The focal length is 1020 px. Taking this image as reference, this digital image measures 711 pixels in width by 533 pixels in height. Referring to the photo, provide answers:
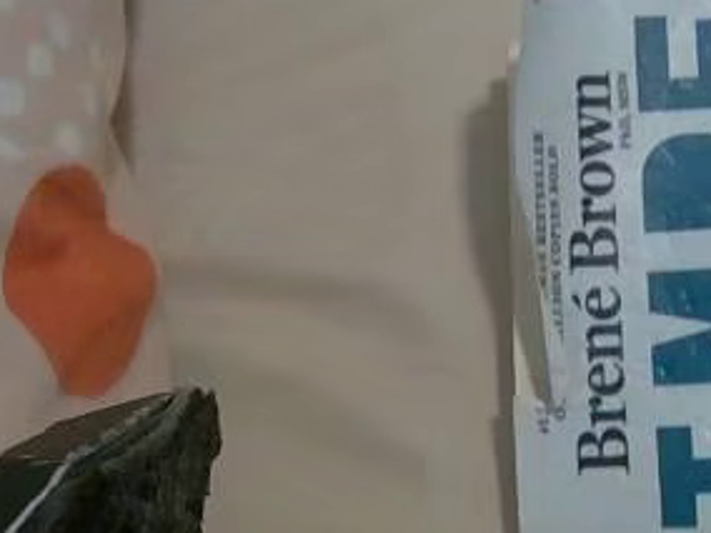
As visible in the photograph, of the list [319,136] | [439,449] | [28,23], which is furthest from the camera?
[319,136]

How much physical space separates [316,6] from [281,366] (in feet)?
0.366

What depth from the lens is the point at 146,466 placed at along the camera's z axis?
3.52 inches

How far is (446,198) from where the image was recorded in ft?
0.917

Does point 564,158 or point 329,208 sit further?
point 329,208

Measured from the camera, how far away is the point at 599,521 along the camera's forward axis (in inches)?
9.44

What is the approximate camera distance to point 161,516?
0.308 ft

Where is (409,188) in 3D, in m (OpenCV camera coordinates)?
(0.015, -0.021, 0.284)

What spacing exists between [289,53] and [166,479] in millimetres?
231

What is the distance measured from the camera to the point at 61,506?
74mm

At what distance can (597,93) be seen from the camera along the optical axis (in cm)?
25.2

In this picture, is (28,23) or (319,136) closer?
(28,23)

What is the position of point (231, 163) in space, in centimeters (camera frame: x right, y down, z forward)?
(-3.6, -2.9, 30.3)

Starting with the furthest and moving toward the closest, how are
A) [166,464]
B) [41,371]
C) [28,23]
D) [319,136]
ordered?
[319,136], [28,23], [41,371], [166,464]

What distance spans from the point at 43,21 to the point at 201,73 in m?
0.088

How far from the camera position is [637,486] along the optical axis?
0.239 meters

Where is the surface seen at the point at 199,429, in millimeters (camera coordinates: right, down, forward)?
(-16, 17, 107)

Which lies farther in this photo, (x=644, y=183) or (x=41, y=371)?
(x=644, y=183)

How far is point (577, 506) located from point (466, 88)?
12.0cm

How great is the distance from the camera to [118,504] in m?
0.083

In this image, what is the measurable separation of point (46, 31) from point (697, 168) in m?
0.154

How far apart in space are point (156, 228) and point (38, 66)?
87mm

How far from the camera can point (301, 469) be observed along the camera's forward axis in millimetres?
269
